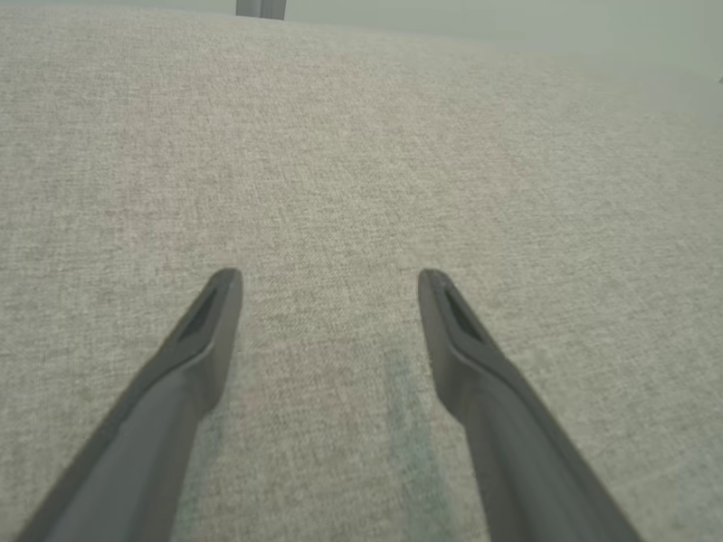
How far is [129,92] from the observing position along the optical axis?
0.549 ft

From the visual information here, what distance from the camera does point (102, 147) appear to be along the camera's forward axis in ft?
0.463

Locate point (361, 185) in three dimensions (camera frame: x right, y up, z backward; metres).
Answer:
(0.000, 0.032, -0.163)

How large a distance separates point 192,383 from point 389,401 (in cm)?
5.1

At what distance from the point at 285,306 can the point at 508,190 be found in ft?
0.368

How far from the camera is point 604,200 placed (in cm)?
20.3

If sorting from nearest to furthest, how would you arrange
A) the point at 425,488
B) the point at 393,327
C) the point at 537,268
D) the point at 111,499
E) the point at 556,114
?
1. the point at 111,499
2. the point at 425,488
3. the point at 393,327
4. the point at 537,268
5. the point at 556,114

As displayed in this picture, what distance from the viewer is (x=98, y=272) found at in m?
0.110

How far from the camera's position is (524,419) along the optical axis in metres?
0.074

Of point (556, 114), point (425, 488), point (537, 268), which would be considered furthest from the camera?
point (556, 114)

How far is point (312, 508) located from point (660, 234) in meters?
0.185

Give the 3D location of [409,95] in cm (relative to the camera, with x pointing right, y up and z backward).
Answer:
(2.4, 8.9, -22.6)

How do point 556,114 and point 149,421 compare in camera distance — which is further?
point 556,114

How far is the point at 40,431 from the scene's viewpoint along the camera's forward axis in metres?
0.084

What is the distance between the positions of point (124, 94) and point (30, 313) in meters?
0.107

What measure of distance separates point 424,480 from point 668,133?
0.286 meters

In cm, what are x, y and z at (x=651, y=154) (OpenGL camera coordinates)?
(15.9, 6.4, -25.4)

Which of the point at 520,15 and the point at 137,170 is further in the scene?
the point at 520,15

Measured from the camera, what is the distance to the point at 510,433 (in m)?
0.073

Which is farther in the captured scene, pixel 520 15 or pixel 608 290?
pixel 520 15

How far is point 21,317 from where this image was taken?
9.7cm

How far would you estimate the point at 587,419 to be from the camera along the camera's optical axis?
4.88 inches

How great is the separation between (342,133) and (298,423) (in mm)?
124
